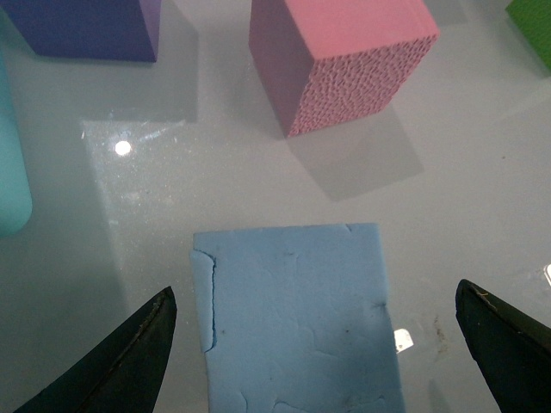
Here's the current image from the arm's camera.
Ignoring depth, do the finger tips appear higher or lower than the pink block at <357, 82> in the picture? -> In the picture, the finger tips appear lower than the pink block at <357, 82>.
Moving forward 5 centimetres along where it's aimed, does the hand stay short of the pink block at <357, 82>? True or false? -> True.
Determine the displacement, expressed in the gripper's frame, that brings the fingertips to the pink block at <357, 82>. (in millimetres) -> Using the gripper's own axes, the move from the fingertips to the pink block at <357, 82> is 28 millimetres right, 43 millimetres up and 83 millimetres forward.
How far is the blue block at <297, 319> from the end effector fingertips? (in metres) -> Measured from the fingertips, the blue block at <297, 319> is 0.011 metres away.
